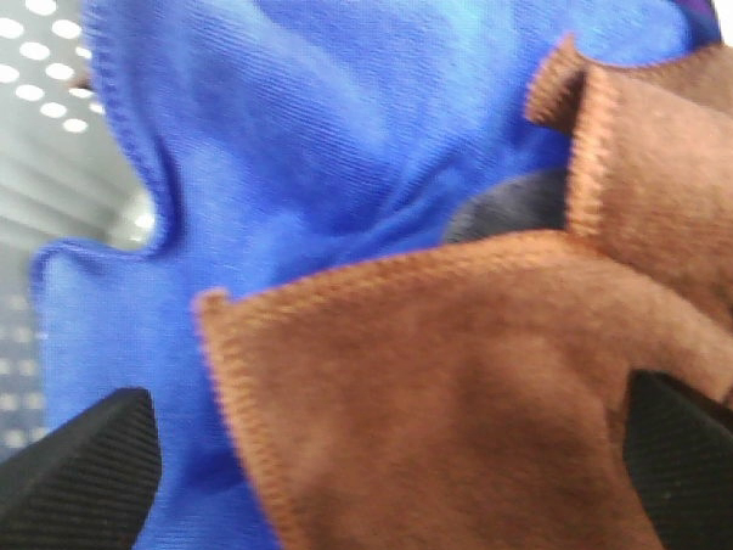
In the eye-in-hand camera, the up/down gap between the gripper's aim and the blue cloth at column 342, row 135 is 4.7 cm up.
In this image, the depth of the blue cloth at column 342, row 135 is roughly 16.9 cm.
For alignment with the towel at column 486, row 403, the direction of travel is right.
